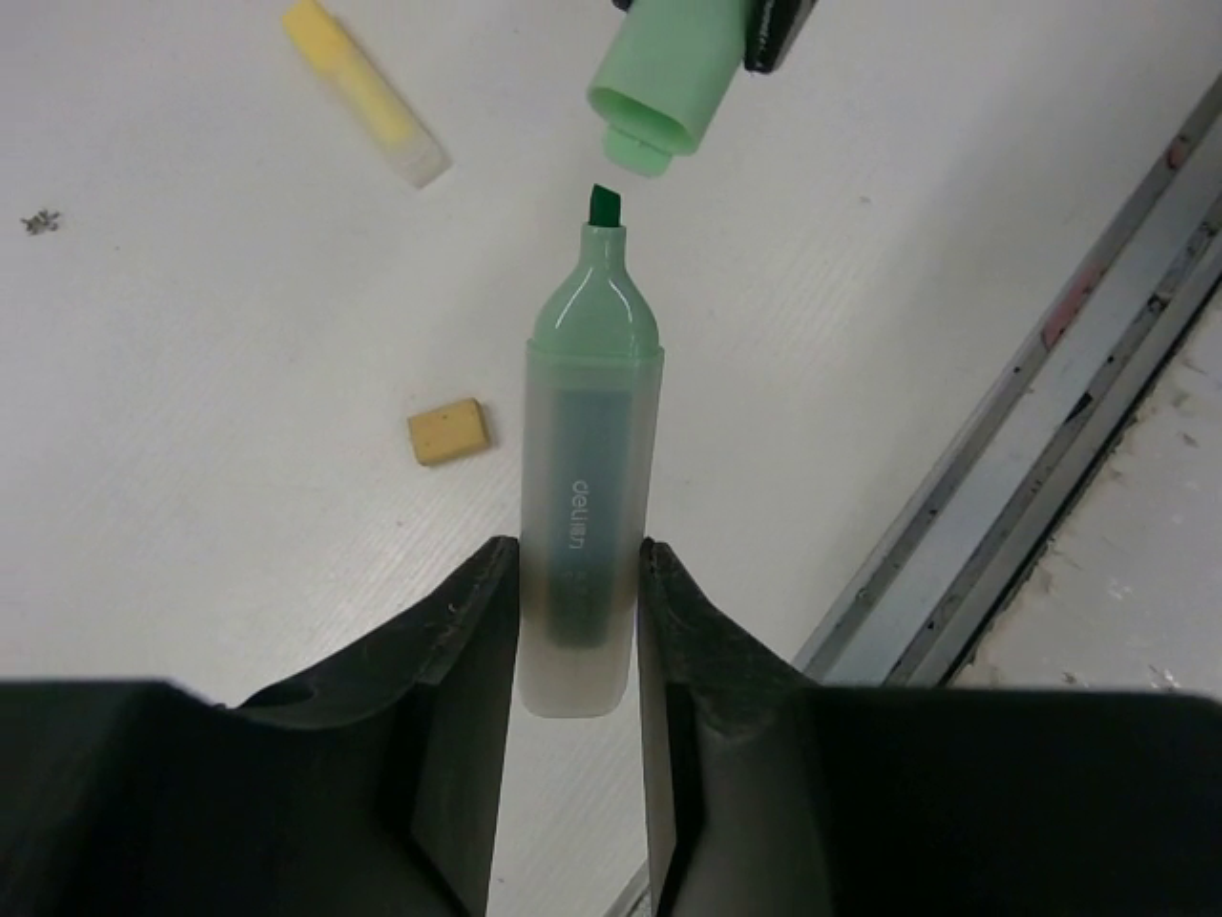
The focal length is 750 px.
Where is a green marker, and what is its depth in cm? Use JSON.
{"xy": [592, 352], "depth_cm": 12.1}
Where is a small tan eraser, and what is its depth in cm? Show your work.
Position in the image: (451, 430)
Edge pixels: (413, 443), (484, 421)
Size in pixels = √((484 − 413)² + (443 − 421)²) = 74 px
Real size ≈ 3.3 cm
Depth = focal length × real size / size in pixels = 750 × 3.3 / 74 = 33.4 cm
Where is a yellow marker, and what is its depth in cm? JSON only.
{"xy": [316, 33], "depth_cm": 37.1}
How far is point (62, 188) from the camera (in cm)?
39.3
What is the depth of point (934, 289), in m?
0.33
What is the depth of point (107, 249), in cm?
38.2
